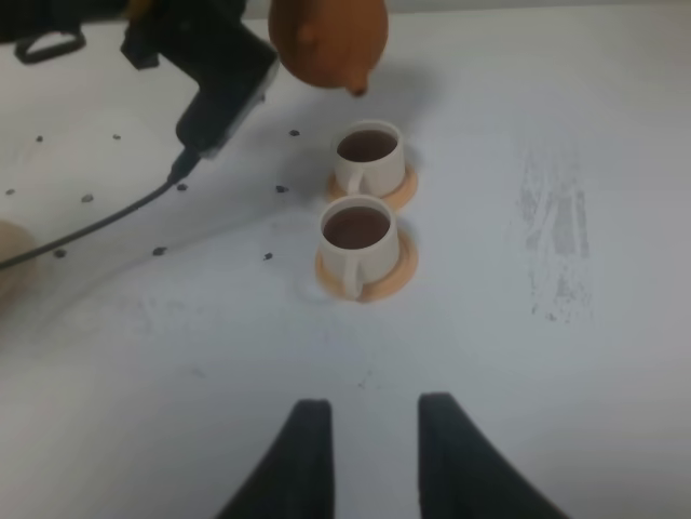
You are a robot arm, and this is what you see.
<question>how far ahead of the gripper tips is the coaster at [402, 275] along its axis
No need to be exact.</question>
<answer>Approx. 12 in</answer>
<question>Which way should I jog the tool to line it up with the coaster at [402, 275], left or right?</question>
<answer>Right</answer>
